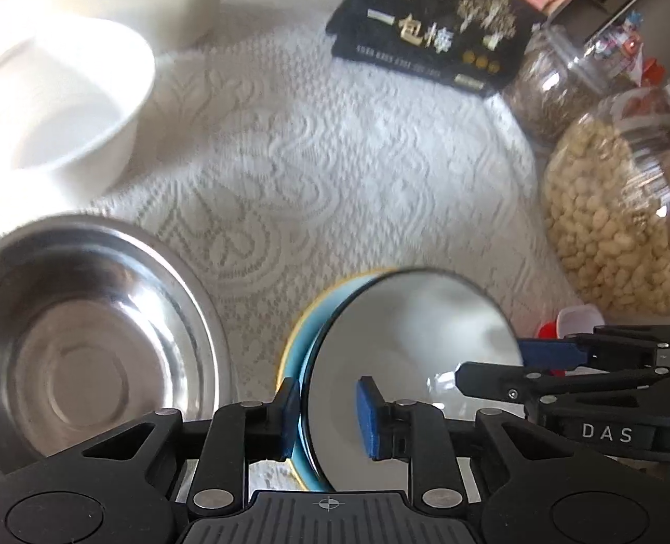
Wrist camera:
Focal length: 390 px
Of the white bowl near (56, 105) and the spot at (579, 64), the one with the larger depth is the spot at (579, 64).
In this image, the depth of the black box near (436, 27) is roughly 37 centimeters.
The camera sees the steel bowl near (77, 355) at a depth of 20 centimeters.
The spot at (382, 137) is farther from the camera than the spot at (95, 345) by 16 centimeters.
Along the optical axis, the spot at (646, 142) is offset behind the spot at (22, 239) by 13 centimeters.
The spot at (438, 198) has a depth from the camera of 36 centimeters.
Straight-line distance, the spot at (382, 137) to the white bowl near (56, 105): 31 centimeters.
